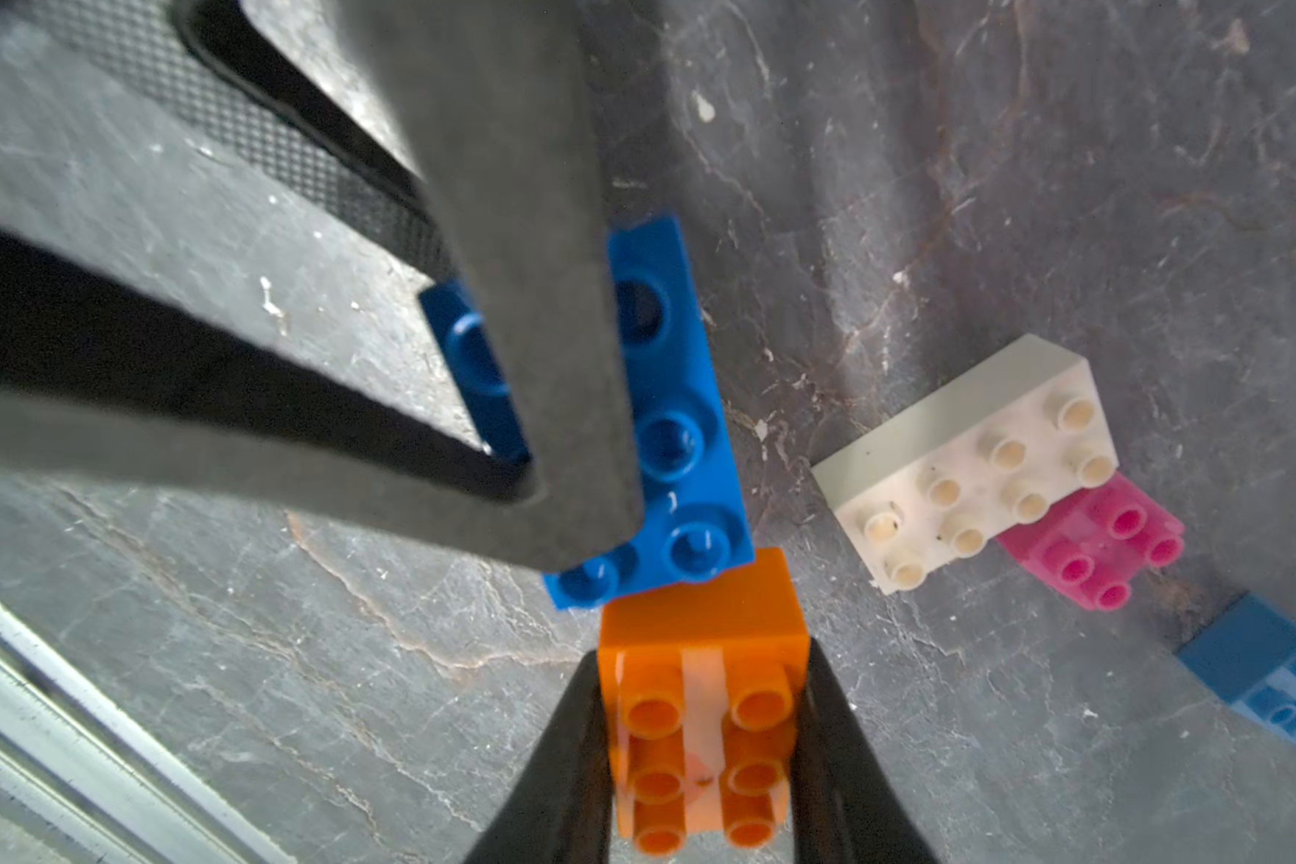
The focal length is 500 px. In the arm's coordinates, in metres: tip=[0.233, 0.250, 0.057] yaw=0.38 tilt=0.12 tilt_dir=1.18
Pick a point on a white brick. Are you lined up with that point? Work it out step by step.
White brick: pixel (975, 454)
Going straight down, the gripper lands at: (692, 689)
Error right in the image: about 0.070 m
Error up in the image: about 0.029 m
Image right, in the arm's axes = (cos(yaw), sin(yaw)) = (cos(0.38), sin(0.38)) = (0.929, 0.371)
Image up, in the arm's axes = (-sin(yaw), cos(yaw)) = (-0.371, 0.929)
Move = error right * image right + error up * image up = 0.070 * (0.929, 0.371) + 0.029 * (-0.371, 0.929) = (0.054, 0.053) m
Target = tip + move = (0.233, 0.250) + (0.054, 0.053) = (0.287, 0.303) m
Distance to move = sqrt(0.054^2 + 0.053^2) = 0.076 m
Lined up (within 0.02 m)? 0.076 >= 0.02, so no
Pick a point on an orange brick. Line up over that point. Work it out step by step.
Orange brick: pixel (706, 714)
Going straight down, the gripper lands at: (692, 689)
Error right in the image: about 0.002 m
Error up in the image: about 0.005 m (as if seen from straight overhead; perspective puts the point's pixel below the landing spot)
Image right, in the arm's axes = (cos(yaw), sin(yaw)) = (cos(0.38), sin(0.38)) = (0.929, 0.371)
Image up, in the arm's axes = (-sin(yaw), cos(yaw)) = (-0.371, 0.929)
Move = error right * image right + error up * image up = 0.002 * (0.929, 0.371) + 0.005 * (-0.371, 0.929) = (0.000, 0.005) m
Target = tip + move = (0.233, 0.250) + (0.000, 0.005) = (0.233, 0.255) m
Distance to move = sqrt(0.000^2 + 0.005^2) = 0.005 m
Lined up before moving (within 0.02 m)? 0.005 < 0.02, so yes
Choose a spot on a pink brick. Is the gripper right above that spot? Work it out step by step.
Pink brick: pixel (1095, 548)
Going straight down, the gripper lands at: (692, 689)
Error right in the image: about 0.111 m
Error up in the image: about 0.001 m
Image right, in the arm's axes = (cos(yaw), sin(yaw)) = (cos(0.38), sin(0.38)) = (0.929, 0.371)
Image up, in the arm's axes = (-sin(yaw), cos(yaw)) = (-0.371, 0.929)
Move = error right * image right + error up * image up = 0.111 * (0.929, 0.371) + 0.001 * (-0.371, 0.929) = (0.103, 0.042) m
Target = tip + move = (0.233, 0.250) + (0.103, 0.042) = (0.336, 0.292) m
Distance to move = sqrt(0.103^2 + 0.042^2) = 0.111 m
Lined up (within 0.02 m)? 0.111 >= 0.02, so no
